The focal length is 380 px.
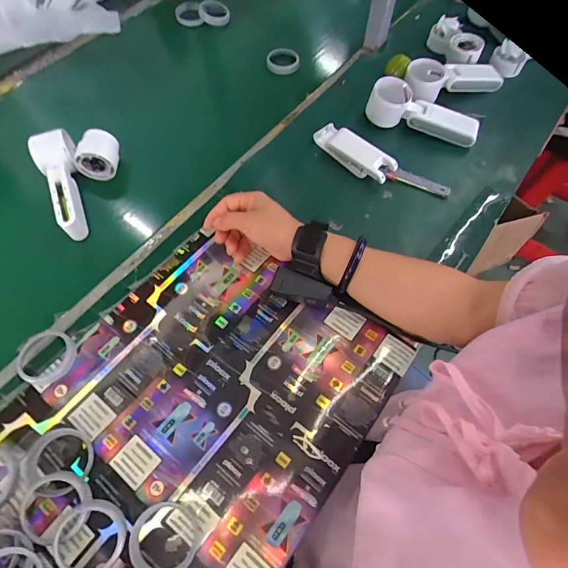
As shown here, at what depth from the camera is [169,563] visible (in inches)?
13.43

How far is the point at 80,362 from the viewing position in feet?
1.369

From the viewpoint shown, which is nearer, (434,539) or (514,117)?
(434,539)

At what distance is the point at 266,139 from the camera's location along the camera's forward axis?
580 millimetres

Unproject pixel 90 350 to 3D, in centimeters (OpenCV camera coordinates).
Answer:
(-21.6, 7.4, 42.5)

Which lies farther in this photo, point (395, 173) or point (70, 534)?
point (395, 173)

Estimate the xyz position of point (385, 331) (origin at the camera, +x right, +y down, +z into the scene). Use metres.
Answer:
(0.117, 0.055, 0.438)

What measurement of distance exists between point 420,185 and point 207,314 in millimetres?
342

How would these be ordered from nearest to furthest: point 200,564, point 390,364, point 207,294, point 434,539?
point 434,539 → point 200,564 → point 390,364 → point 207,294

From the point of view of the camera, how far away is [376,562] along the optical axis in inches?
9.86

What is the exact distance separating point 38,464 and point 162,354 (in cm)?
15.4

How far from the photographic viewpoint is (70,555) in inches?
13.40

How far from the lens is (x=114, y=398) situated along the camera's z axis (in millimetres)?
408

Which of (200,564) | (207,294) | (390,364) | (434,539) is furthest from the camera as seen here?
(207,294)

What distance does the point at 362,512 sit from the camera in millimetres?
297

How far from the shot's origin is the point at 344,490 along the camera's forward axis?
41.3 centimetres

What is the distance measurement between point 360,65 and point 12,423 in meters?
0.707

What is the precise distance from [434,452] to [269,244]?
26.5 centimetres

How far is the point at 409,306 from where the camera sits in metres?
0.421

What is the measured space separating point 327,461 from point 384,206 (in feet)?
1.097

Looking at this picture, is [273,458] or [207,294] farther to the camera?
[207,294]

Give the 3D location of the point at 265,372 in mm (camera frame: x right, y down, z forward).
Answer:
(-21, 98, 423)

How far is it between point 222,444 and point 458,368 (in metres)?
0.240
